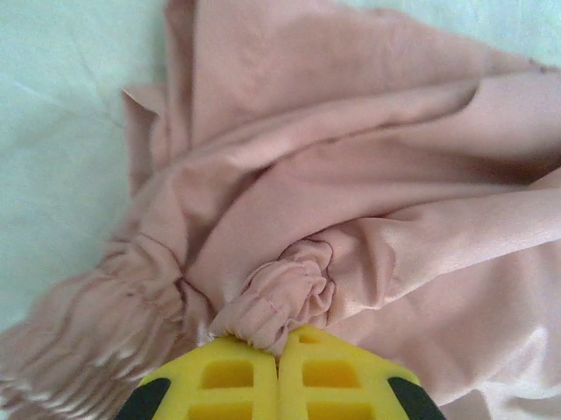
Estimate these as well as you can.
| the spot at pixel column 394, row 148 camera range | 134 mm |
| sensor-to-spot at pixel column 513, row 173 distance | 153 mm |
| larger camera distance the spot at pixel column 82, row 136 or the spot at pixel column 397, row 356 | the spot at pixel column 397, row 356 |
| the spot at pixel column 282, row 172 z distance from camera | 115 mm |
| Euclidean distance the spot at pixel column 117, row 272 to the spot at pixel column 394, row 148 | 109 mm |
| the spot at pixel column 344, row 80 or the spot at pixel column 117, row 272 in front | the spot at pixel column 117, row 272 |
